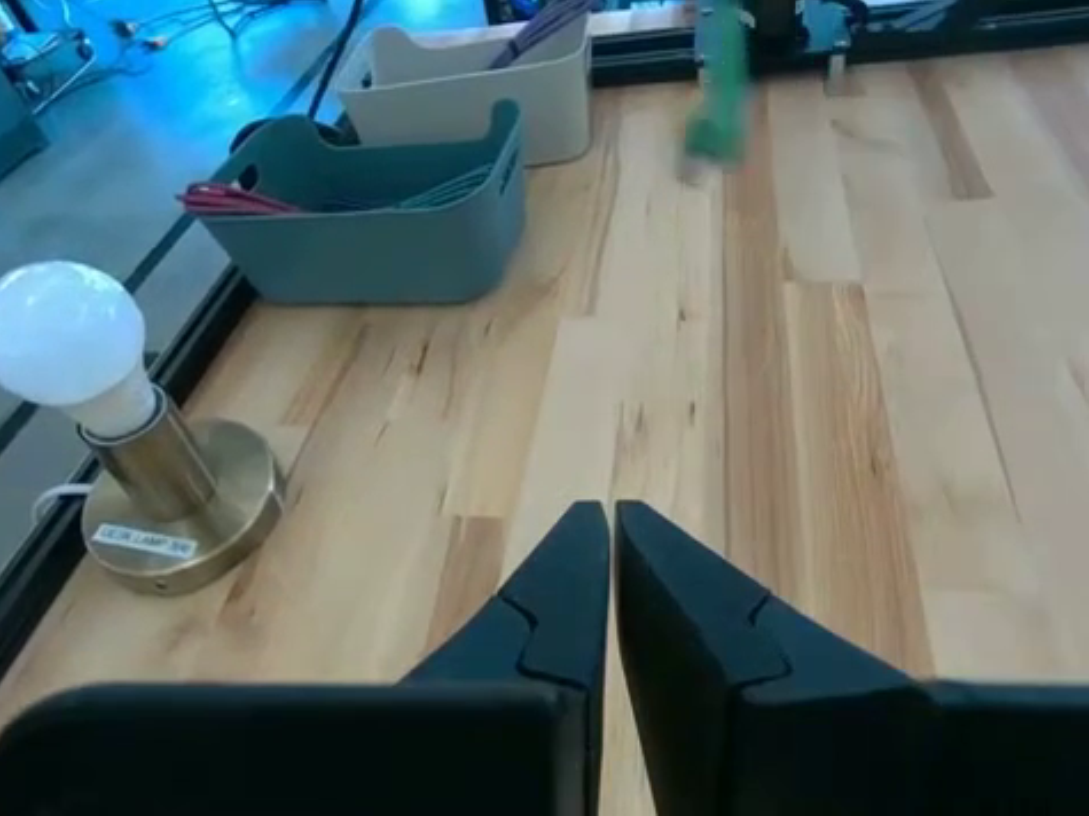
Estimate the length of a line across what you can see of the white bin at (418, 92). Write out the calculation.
Actual size: about 18.4 cm
Opposite edges: (343, 102), (588, 89)
Size in the image = sqrt((588 - 343)^2 + (102 - 89)^2) = 245 px
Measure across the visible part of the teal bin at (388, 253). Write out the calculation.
Actual size: about 20.2 cm
Opposite edges: (203, 222), (523, 198)
Size in the image = sqrt((523 - 203)^2 + (222 - 198)^2) = 321 px
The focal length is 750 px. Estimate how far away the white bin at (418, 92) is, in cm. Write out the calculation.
Depth = focal length * actual size / size in the image = 750 * 18.4 / 245 = 56.3 cm
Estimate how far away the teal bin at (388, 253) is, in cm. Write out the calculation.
Depth = focal length * actual size / size in the image = 750 * 20.2 / 321 = 47.2 cm
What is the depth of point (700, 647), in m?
0.07
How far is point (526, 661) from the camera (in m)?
0.06
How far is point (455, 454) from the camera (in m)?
0.40
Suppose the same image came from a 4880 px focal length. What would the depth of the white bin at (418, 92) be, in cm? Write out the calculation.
Depth = focal length * actual size / size in the image = 4880 * 18.4 / 245 = 366.5 cm
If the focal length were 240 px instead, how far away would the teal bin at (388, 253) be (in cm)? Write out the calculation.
Depth = focal length * actual size / size in the image = 240 * 20.2 / 321 = 15.1 cm
